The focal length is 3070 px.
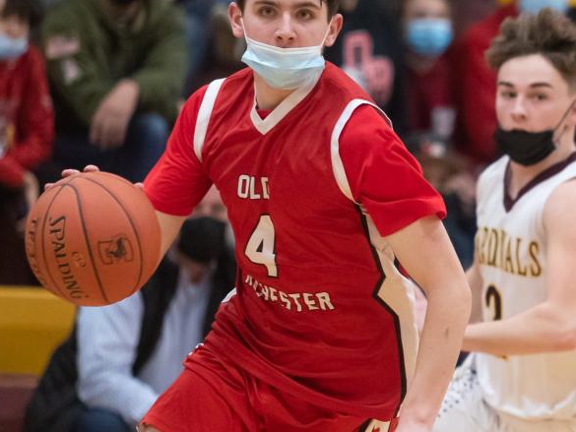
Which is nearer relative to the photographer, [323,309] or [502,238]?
[323,309]

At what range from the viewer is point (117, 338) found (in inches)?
448

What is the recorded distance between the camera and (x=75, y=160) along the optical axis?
1362 cm

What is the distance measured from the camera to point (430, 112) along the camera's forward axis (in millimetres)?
15007

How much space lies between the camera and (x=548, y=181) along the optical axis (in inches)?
373

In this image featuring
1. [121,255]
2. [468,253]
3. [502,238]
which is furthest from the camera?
[468,253]

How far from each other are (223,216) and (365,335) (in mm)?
3790

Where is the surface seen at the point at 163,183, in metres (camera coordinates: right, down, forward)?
(-0.33, -0.09, 8.11)

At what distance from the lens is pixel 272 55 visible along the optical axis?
753 centimetres

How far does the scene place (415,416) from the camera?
23.2ft

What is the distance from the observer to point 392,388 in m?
8.11

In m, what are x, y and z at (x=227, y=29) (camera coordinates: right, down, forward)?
(-0.27, -0.85, 13.99)

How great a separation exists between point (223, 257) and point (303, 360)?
375 cm

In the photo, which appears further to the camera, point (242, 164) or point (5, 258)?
point (5, 258)

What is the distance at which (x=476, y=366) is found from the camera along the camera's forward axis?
10084 mm

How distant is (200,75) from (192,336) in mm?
3092

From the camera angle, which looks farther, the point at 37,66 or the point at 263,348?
the point at 37,66

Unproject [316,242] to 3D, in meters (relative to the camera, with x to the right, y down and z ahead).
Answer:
(0.07, 0.07, 7.76)

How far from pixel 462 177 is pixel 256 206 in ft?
19.2

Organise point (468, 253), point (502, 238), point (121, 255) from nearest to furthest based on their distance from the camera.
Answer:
point (121, 255)
point (502, 238)
point (468, 253)

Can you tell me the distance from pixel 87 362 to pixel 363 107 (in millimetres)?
3833

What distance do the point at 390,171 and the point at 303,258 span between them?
1.95ft

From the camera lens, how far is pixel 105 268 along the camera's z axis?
25.4ft
